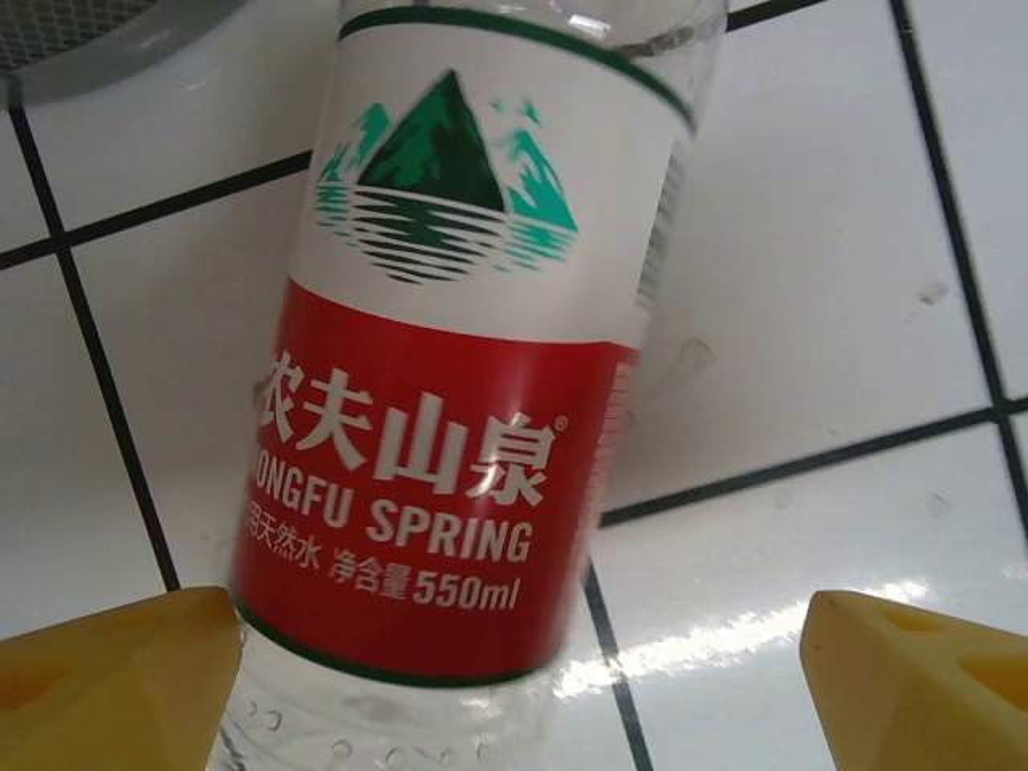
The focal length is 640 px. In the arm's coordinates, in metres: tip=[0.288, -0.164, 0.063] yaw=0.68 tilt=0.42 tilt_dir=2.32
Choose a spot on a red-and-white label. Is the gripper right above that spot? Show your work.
Red-and-white label: pixel (426, 530)
Where the gripper would land: (520, 620)
Offset right in the image ≈ -0.012 m
Offset up in the image ≈ 0.015 m
Image right, in the arm's axes = (cos(yaw), sin(yaw)) = (cos(0.68), sin(0.68)) = (0.778, 0.629)
Image up, in the arm's axes = (-sin(yaw), cos(yaw)) = (-0.629, 0.778)
Move = offset right · image right + offset up · image up = -0.012 · (0.778, 0.629) + 0.015 · (-0.629, 0.778) = (-0.019, 0.004) m
Goal = tip + move = (0.288, -0.164) + (-0.019, 0.004) = (0.269, -0.160) m
Length of the move = √((-0.019)² + 0.004²) = 0.019 m
Lined up (within 0.02 m)? 0.019 < 0.02, so yes
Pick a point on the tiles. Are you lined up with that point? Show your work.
Tiles: pixel (819, 288)
Where the gripper would land: (520, 620)
Offset right in the image ≈ 0.065 m
Offset up in the image ≈ 0.054 m
Image right, in the arm's axes = (cos(yaw), sin(yaw)) = (cos(0.68), sin(0.68)) = (0.778, 0.629)
Image up, in the arm's axes = (-sin(yaw), cos(yaw)) = (-0.629, 0.778)
Move = offset right · image right + offset up · image up = 0.065 · (0.778, 0.629) + 0.054 · (-0.629, 0.778) = (0.017, 0.083) m
Goal = tip + move = (0.288, -0.164) + (0.017, 0.083) = (0.305, -0.081) m
Length of the move = √(0.017² + 0.083²) = 0.085 m
Lined up (within 0.02 m)? 0.085 ≥ 0.02, so no
